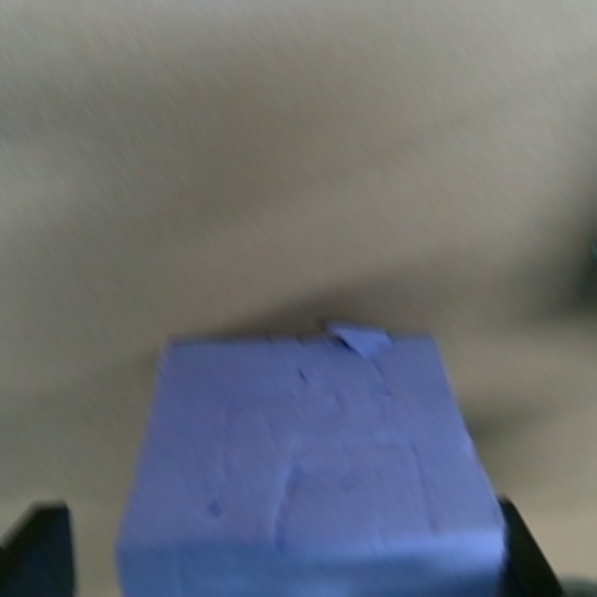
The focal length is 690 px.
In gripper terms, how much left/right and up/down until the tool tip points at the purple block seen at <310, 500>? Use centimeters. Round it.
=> right by 1 centimeter; up by 3 centimeters
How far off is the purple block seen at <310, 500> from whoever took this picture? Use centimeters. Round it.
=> about 11 centimeters
